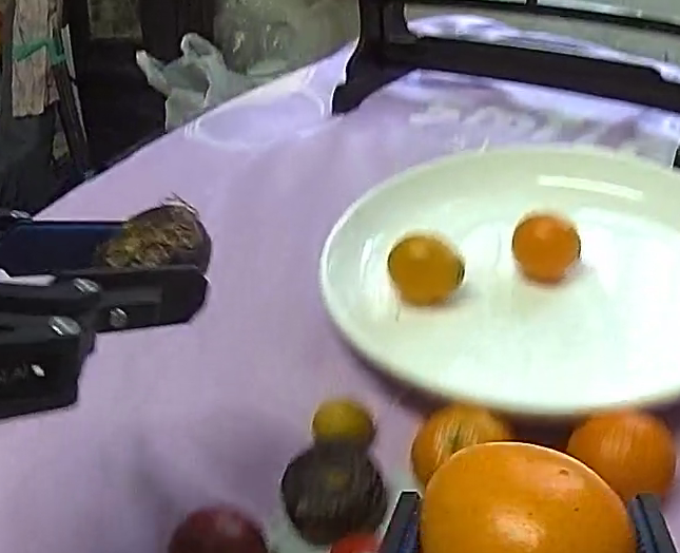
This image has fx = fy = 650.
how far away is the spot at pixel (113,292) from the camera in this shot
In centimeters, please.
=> ~17.7 cm
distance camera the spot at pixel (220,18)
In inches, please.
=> ~63.9 in
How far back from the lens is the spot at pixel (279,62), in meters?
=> ~1.533 m
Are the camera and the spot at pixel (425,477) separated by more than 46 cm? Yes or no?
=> No
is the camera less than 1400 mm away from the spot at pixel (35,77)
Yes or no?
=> No
